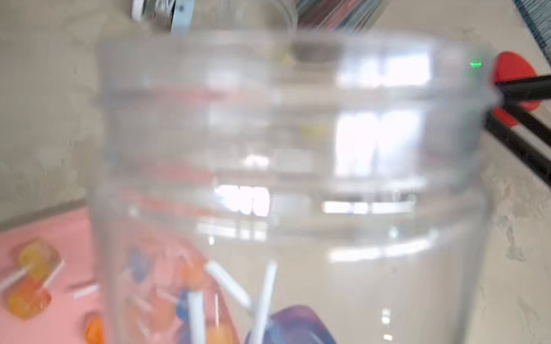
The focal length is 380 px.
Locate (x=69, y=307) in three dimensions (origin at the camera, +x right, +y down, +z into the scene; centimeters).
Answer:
(-13.5, 8.4, 24.1)

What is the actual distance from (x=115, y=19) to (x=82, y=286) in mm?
223

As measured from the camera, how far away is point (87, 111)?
0.310m

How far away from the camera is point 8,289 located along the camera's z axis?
0.769 feet

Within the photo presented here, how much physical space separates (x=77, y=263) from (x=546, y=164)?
1.001 feet

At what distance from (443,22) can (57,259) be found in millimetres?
569

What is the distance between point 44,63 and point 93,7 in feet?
0.233

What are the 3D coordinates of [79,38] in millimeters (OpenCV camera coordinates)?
(-163, -101, 334)

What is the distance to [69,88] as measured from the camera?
0.312 metres

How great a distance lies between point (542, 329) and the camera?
408 millimetres

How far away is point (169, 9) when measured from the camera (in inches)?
13.88

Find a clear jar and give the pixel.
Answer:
[287, 176]

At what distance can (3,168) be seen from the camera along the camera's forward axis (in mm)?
270

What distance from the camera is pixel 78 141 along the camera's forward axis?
0.297 meters

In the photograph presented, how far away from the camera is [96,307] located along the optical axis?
0.811 feet
